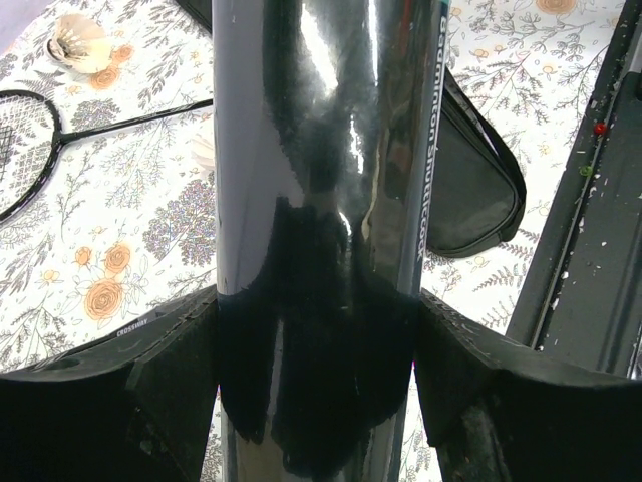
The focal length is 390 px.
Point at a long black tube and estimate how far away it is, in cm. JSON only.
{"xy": [328, 84], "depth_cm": 8.6}
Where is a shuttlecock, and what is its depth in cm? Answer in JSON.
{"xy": [81, 45], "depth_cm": 48.5}
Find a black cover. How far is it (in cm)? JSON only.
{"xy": [477, 181], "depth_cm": 33.3}
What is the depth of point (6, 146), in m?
0.461
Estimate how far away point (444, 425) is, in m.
0.108
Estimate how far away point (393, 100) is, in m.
0.089
